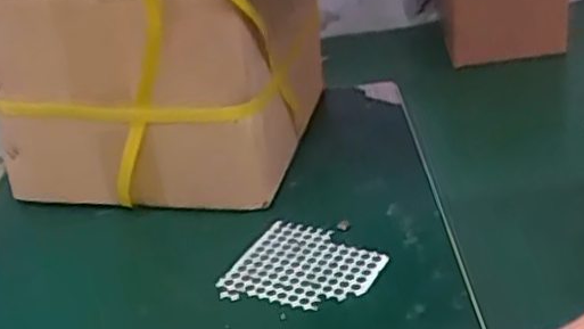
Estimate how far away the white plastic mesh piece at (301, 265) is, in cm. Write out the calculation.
Edges: (215, 286), (389, 257)
True size: about 12.9 cm
Size in the image = sqrt((389 - 215)^2 + (286 - 257)^2) = 176 px
Focal length: about 750 px
Depth = focal length * true size / size in the image = 750 * 12.9 / 176 = 55.0 cm
